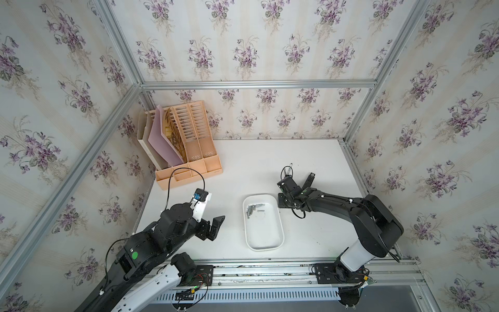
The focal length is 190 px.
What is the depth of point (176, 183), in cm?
97.2
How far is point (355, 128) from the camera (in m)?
1.182
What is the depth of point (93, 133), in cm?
70.1
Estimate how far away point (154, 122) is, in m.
0.885
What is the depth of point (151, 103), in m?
1.029
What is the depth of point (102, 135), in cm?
69.9
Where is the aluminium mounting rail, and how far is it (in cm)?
(247, 275), 75.8 cm
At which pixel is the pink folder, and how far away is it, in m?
(155, 136), 0.839 m
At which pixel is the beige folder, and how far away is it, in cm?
(145, 119), 88.6 cm
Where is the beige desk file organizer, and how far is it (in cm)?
(188, 125), 111.2 cm
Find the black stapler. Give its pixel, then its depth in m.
(311, 177), 1.012 m
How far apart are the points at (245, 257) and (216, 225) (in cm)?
31.6
